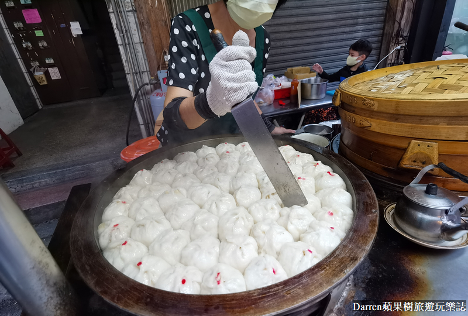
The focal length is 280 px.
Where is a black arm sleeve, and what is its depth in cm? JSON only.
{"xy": [172, 124], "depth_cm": 72.5}
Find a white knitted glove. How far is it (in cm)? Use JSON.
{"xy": [231, 75], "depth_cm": 52.2}
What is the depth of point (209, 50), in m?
0.862
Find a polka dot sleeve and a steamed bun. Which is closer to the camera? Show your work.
Polka dot sleeve: at (183, 54), depth: about 80.8 cm
Steamed bun: at (181, 280), depth: about 46.4 cm
Compare the depths: 46.4 < 80.8
Closer: steamed bun
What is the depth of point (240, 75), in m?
0.525
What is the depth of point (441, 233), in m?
0.543
